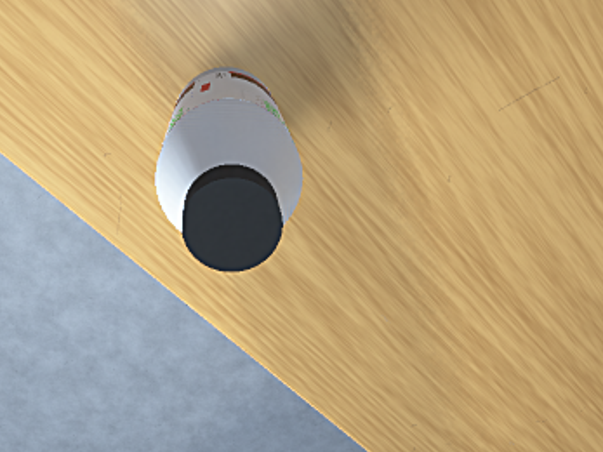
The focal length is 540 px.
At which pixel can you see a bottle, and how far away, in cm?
[228,157], 17.0 cm

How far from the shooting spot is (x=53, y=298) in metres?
1.205

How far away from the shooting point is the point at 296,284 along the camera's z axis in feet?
1.055

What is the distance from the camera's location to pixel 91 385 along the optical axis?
1.318m

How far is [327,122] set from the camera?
0.287 metres
